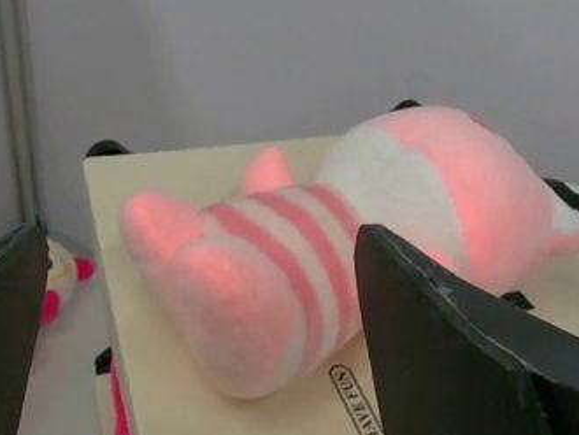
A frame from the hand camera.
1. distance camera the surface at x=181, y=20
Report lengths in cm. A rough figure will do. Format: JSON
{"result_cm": 68}
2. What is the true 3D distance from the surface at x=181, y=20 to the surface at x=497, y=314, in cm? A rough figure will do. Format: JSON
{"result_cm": 63}
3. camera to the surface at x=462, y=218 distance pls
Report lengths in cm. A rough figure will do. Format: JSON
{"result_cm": 26}
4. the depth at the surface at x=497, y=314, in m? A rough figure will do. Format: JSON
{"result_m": 0.10}
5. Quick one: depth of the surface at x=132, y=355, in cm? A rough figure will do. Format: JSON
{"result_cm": 28}
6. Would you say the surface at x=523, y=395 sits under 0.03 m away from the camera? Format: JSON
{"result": false}
